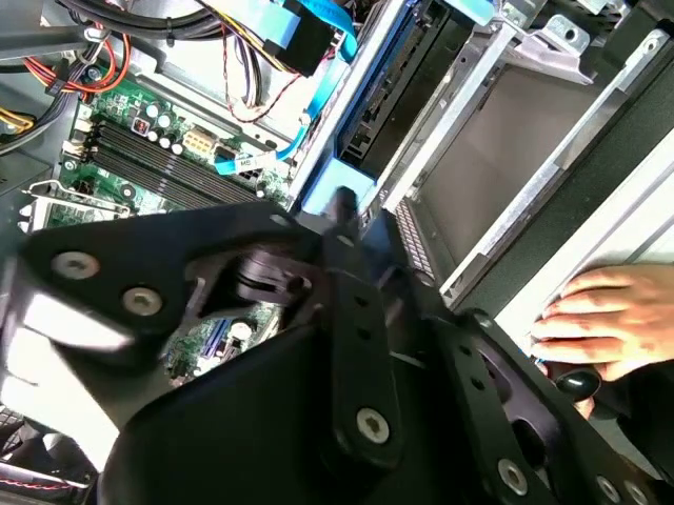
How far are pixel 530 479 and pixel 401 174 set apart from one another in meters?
0.12

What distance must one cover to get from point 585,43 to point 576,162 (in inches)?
1.60

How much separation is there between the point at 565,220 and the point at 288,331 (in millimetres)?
126

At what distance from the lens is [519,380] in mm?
104

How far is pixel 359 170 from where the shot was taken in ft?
0.55

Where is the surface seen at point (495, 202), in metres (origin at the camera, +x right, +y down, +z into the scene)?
(0.083, -0.025, 0.216)

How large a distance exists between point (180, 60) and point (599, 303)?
0.39 m

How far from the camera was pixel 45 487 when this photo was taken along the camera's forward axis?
0.27 m

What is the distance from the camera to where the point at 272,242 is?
106 millimetres

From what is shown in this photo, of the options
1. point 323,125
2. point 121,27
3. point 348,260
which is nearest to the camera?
point 348,260

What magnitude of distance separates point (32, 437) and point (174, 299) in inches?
12.18

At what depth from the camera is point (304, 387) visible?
0.07 m

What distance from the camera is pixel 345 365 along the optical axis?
2.89 inches

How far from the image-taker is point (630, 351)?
1.154ft

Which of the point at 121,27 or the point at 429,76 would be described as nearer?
the point at 429,76

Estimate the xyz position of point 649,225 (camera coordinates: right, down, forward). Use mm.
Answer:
(270, -21, 354)

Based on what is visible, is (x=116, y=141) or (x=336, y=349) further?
(x=116, y=141)

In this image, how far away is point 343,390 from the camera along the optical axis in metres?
0.07

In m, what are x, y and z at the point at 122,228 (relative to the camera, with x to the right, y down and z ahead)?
(-0.041, -0.004, 0.080)

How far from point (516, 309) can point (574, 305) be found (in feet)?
0.16

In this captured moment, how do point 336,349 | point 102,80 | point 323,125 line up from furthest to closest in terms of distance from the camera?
point 102,80 → point 323,125 → point 336,349

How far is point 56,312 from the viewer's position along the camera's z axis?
62mm

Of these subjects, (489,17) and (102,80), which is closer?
(489,17)
